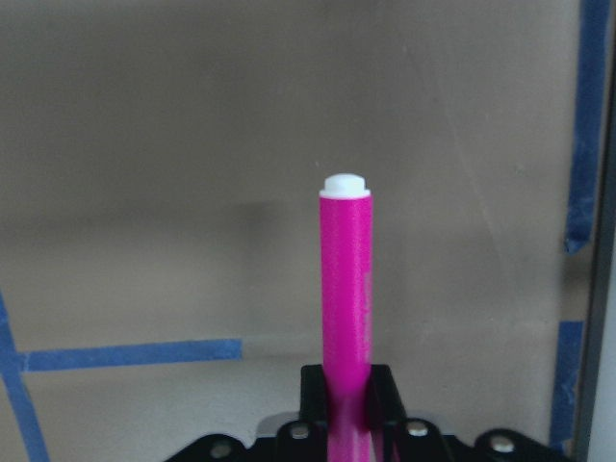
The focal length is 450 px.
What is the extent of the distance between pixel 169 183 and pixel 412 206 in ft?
0.308

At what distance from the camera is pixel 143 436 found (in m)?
0.204

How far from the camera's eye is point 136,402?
7.86 inches

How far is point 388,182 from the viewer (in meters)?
0.170

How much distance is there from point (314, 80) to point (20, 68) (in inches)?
4.20

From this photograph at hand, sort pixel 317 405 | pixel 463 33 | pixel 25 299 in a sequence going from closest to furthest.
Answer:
pixel 317 405 < pixel 463 33 < pixel 25 299

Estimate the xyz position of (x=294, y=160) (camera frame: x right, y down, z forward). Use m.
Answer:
(-0.006, -0.027, 0.168)

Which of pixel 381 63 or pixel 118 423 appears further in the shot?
pixel 118 423

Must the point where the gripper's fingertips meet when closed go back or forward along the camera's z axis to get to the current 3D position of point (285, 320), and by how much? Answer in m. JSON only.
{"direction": "forward", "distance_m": 0.026}

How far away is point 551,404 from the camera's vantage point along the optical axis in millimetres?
195

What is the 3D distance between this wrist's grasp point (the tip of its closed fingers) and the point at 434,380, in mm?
53

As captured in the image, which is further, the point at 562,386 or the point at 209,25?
the point at 562,386

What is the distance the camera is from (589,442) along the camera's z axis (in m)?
0.195

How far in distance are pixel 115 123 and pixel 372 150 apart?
0.097 m

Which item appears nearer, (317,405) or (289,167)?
(317,405)

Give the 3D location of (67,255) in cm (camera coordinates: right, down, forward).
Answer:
(-9.8, 0.9, 18.1)

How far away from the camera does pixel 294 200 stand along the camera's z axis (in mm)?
173

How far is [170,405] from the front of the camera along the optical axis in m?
0.200

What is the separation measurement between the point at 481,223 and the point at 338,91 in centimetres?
7.5

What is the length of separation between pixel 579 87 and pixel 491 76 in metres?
0.032

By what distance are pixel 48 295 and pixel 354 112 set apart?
0.477 ft

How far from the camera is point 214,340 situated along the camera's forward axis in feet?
0.623

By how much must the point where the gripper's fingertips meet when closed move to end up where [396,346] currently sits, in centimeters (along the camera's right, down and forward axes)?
(2.4, -1.0, 2.9)

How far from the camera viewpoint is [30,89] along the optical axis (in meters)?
0.163

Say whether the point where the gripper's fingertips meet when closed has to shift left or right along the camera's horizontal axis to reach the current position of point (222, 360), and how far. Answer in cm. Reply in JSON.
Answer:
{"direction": "left", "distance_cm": 5.0}

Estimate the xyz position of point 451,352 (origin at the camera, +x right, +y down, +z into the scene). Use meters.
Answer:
(0.060, 0.051, 0.189)

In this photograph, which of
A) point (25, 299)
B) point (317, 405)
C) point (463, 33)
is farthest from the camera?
point (25, 299)
